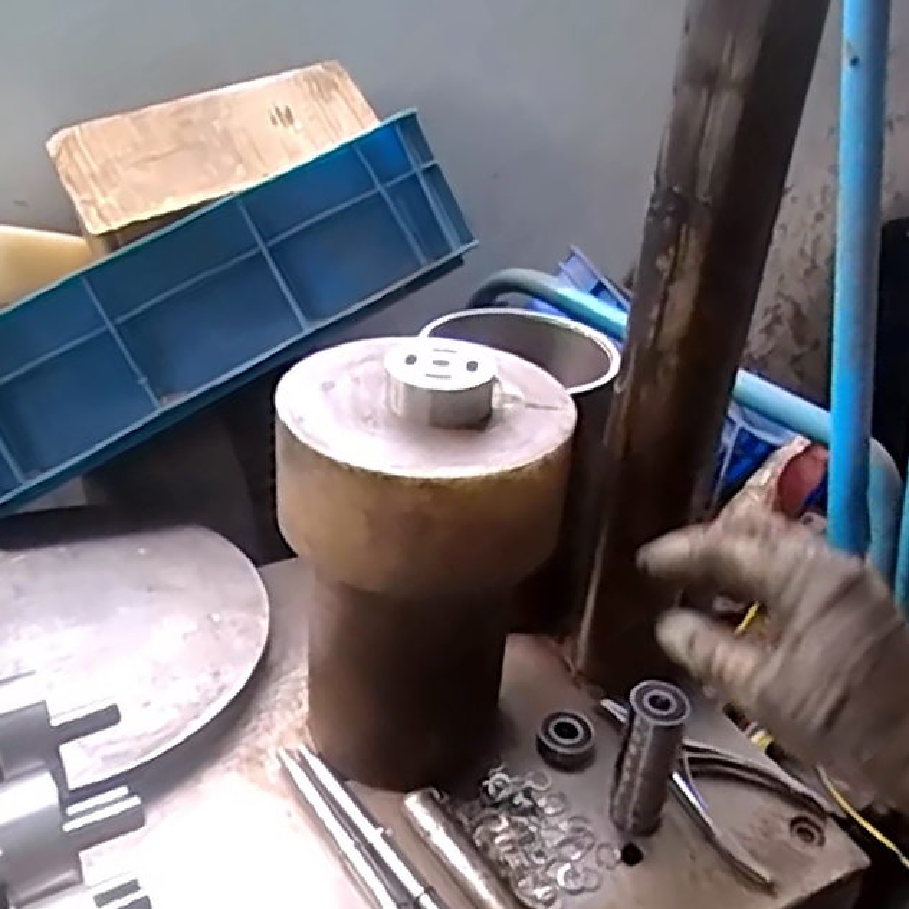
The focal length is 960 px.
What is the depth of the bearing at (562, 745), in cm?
57.4
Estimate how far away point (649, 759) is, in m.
0.507
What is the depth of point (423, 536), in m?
0.454
